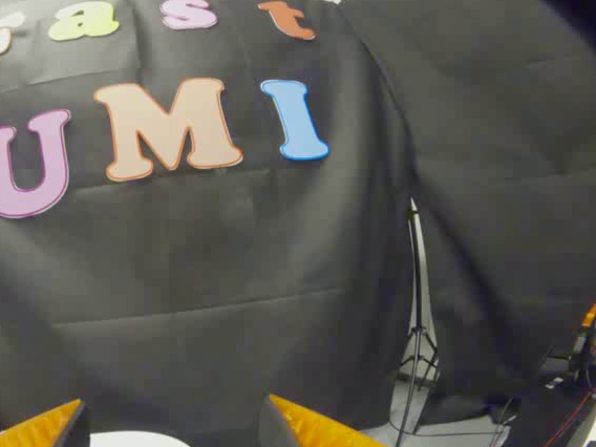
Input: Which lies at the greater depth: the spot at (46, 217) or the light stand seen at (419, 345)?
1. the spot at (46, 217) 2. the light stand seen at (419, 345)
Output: 2
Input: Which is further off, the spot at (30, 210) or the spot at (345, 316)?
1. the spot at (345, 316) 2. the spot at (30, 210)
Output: 1
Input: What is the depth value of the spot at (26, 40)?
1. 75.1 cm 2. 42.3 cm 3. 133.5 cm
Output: 1
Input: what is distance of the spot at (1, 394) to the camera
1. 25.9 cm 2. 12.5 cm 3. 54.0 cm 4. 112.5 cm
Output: 3
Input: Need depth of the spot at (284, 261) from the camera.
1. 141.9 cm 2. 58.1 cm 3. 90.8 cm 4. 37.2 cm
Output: 3
